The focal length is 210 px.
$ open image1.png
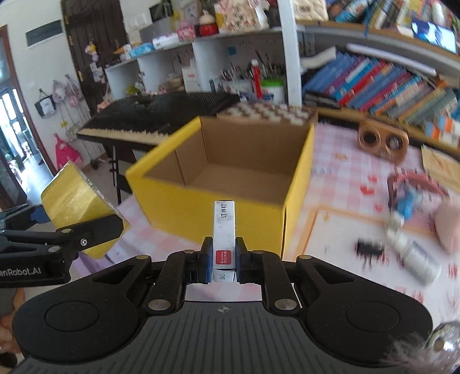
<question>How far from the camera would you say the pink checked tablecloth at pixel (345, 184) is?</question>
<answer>From where the picture was taken, the pink checked tablecloth at pixel (345, 184) is about 385 mm away.</answer>
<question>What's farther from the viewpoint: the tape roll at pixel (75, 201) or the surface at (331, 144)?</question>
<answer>From the camera's viewpoint, the farther of the tape roll at pixel (75, 201) and the surface at (331, 144) is the surface at (331, 144).</answer>
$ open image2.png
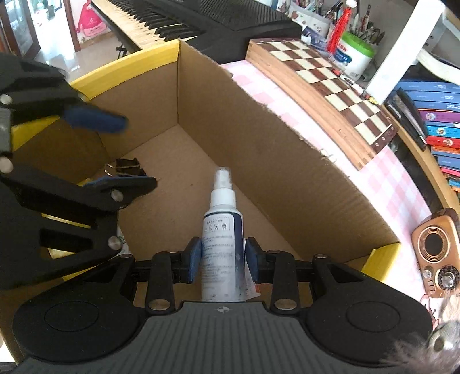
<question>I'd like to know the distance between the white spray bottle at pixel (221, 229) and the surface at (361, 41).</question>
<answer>As the crow flies, the white spray bottle at pixel (221, 229) to the surface at (361, 41) is 538 mm.</answer>
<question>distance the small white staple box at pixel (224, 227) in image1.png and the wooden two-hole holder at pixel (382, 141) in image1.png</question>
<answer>As the crow flies, the small white staple box at pixel (224, 227) in image1.png to the wooden two-hole holder at pixel (382, 141) in image1.png is 489 mm.</answer>
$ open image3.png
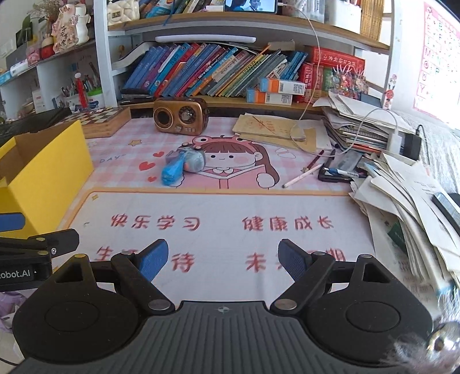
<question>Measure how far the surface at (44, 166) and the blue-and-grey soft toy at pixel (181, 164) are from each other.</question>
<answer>The actual distance between the surface at (44, 166) and the blue-and-grey soft toy at pixel (181, 164) is close to 236 mm.</answer>
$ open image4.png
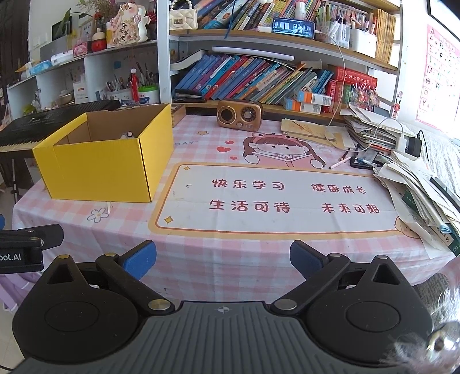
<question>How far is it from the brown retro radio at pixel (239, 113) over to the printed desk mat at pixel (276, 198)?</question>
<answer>From the brown retro radio at pixel (239, 113) to the printed desk mat at pixel (276, 198) it is 348 mm.</answer>
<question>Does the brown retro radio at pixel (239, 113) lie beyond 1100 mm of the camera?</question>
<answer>No</answer>
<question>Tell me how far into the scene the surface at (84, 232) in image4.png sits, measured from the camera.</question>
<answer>The surface at (84, 232) in image4.png has a depth from the camera of 306 mm.</answer>
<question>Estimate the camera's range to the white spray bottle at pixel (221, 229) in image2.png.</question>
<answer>In camera coordinates, the white spray bottle at pixel (221, 229) in image2.png has a depth of 132 mm.</answer>
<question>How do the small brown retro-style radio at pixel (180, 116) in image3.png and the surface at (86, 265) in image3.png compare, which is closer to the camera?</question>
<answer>In the comparison between the small brown retro-style radio at pixel (180, 116) in image3.png and the surface at (86, 265) in image3.png, the closer to the camera is the surface at (86, 265) in image3.png.</answer>
